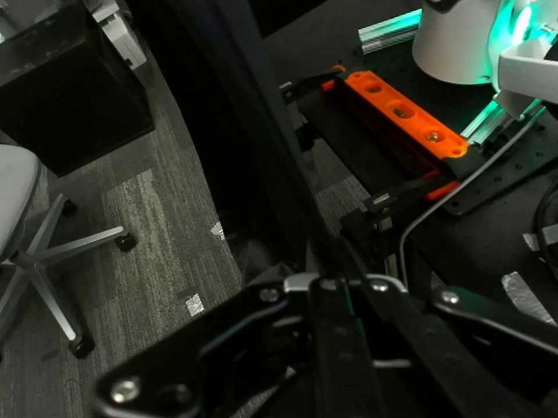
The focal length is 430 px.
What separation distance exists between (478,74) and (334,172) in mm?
1023

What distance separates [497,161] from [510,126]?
0.038 meters

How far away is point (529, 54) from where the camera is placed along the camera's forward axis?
1.234ft

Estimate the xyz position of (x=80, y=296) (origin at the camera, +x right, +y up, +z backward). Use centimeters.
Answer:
(-73.9, -32.8, -154.2)

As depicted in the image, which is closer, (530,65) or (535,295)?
(530,65)

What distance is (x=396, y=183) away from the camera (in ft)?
1.664

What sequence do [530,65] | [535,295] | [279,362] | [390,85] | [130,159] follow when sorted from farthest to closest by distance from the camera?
[130,159], [390,85], [535,295], [530,65], [279,362]

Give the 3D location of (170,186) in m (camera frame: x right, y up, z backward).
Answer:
(-0.439, 0.090, -1.699)

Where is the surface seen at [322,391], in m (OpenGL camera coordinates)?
(0.008, -0.033, -0.077)

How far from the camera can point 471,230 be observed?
0.462 metres

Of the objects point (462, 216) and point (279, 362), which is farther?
point (462, 216)

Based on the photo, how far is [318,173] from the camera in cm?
153.7

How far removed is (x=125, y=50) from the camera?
216.7 cm

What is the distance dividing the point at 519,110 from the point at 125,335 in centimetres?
132.9

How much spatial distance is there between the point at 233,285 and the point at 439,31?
1.066 m

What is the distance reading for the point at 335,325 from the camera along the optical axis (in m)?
0.101

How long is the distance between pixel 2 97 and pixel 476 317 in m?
1.855

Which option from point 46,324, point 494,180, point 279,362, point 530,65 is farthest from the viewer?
point 46,324

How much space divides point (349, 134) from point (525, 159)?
200mm

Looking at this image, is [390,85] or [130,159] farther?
[130,159]

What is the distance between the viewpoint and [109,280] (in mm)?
1547

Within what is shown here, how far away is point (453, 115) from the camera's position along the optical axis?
0.524 m

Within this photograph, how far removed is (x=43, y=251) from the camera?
1.521 m
